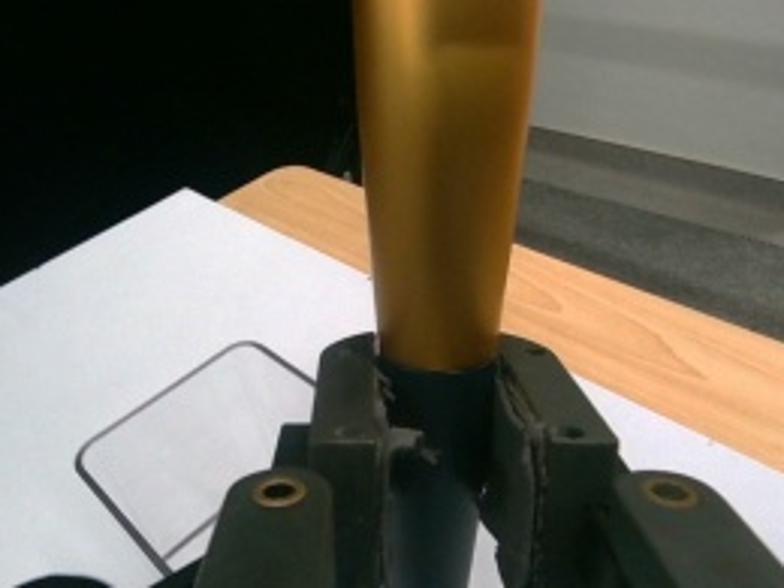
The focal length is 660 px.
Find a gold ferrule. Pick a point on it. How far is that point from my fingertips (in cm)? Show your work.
Where the fingertips would meet: at (421, 411), depth ≈ 11.2 cm
Gold ferrule: at (444, 49), depth ≈ 6.9 cm
Forward = object depth - fingertip depth = 6.9 - 11.2 = -4.3 cm
Right of the fingertips ≈ -0.1 cm
Down from the fingertips ≈ -4.1 cm
Distance = sqrt(forward^2 + right^2 + down^2) = sqrt((-4.3)^2 + (-0.1)^2 + (-4.1)^2) = 5.9 cm
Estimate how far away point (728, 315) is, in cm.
128.6
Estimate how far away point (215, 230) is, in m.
0.45
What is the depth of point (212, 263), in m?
0.42
